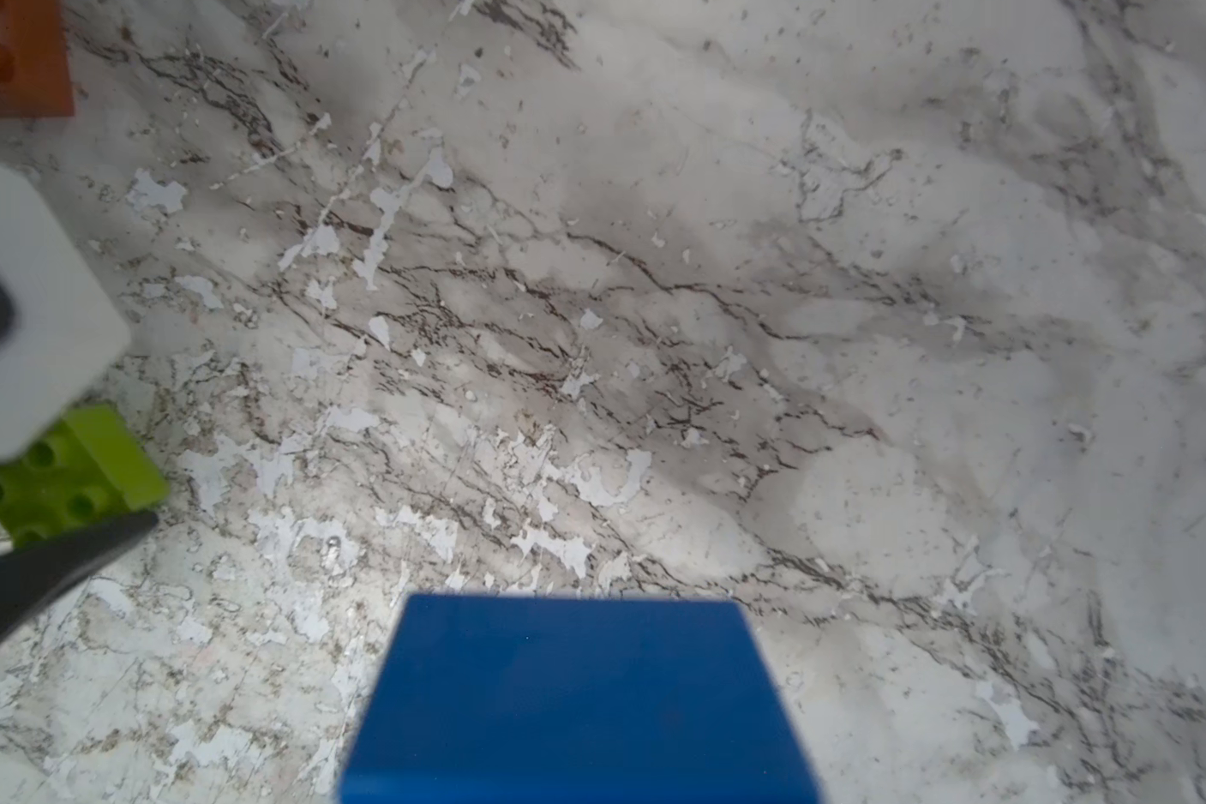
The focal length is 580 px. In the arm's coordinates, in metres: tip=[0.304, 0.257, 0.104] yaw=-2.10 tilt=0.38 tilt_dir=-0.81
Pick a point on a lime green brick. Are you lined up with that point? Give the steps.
Lime green brick: at (87, 477)
Going straight down, the gripper lands at: (516, 535)
Gap right in the image ≈ -0.117 m
Gap up in the image ≈ 0.024 m
Image right, in the arm's axes = (cos(yaw), sin(yaw)) = (cos(-2.10), sin(-2.10)) = (-0.505, -0.863)
Image up, in the arm's axes = (-sin(yaw), cos(yaw)) = (0.863, -0.505)
Move = gap right · image right + gap up · image up = -0.117 · (-0.505, -0.863) + 0.024 · (0.863, -0.505) = (0.080, 0.089) m
New position = tip + move = (0.304, 0.257) + (0.080, 0.089) = (0.384, 0.346) m
Length of the move = √(0.080² + 0.089²) = 0.120 m
Lined up (within 0.02 m)? 0.120 ≥ 0.02, so no
